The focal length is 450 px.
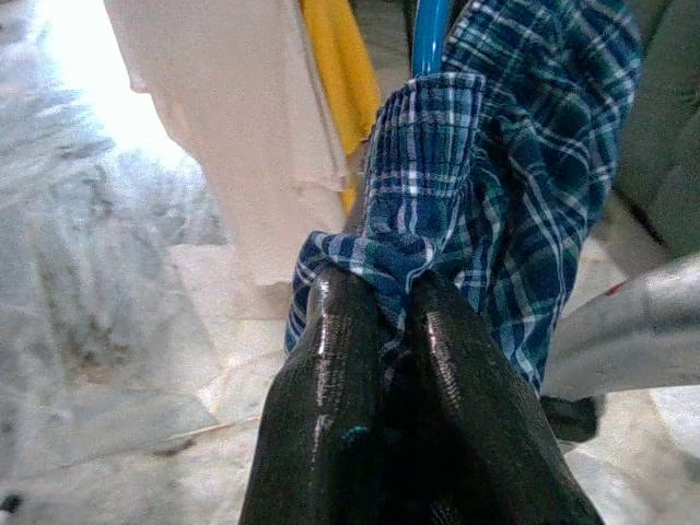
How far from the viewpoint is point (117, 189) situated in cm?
125.6

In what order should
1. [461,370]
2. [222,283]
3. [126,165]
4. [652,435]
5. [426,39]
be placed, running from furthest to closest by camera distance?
[126,165], [222,283], [652,435], [426,39], [461,370]

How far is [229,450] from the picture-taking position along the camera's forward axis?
851 millimetres

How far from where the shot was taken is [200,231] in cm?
115.5

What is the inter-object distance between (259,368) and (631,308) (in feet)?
2.46

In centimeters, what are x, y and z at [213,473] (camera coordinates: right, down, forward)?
(-26.4, 39.8, 83.1)

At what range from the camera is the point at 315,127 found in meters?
0.56

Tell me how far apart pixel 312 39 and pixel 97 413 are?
83.5 centimetres

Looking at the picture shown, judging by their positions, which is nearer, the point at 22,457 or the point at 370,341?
the point at 370,341

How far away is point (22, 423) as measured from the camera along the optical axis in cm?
89.2

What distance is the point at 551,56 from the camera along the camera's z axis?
0.14 meters

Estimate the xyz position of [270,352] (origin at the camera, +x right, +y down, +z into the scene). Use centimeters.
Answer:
(-17.9, 19.6, 95.3)

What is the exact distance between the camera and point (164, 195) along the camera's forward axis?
1.24 meters

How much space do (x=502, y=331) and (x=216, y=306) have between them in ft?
3.21

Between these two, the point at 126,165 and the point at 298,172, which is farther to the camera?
the point at 126,165

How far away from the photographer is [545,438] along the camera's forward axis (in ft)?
0.19

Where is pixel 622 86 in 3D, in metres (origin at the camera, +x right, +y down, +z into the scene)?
(0.086, -0.056, 0.141)

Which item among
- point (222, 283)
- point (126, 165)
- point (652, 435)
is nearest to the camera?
point (652, 435)

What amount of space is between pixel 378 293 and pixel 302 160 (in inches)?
21.60

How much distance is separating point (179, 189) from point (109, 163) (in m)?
0.27

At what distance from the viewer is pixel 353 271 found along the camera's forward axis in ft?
0.28

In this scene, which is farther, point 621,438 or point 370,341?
point 621,438

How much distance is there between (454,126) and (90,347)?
3.556ft
